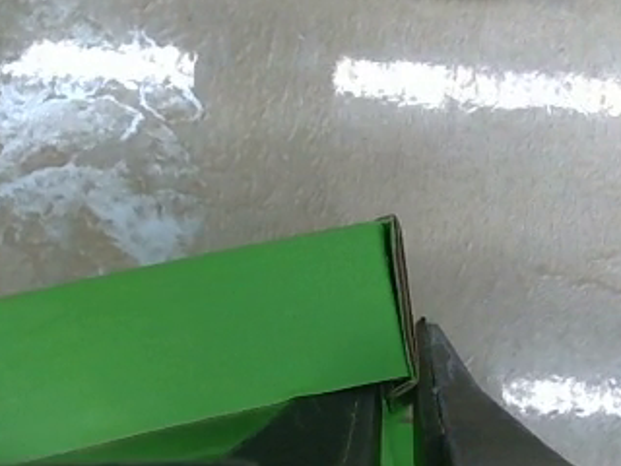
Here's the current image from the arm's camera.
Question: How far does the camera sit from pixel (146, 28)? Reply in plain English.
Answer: From the viewpoint of this photo, pixel (146, 28) is 18.5 cm away.

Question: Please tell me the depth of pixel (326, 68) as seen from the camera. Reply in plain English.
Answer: The camera sees pixel (326, 68) at a depth of 18.1 cm.

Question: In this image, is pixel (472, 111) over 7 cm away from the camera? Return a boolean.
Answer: True

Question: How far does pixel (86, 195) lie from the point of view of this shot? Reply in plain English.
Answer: The camera sees pixel (86, 195) at a depth of 19.0 cm.

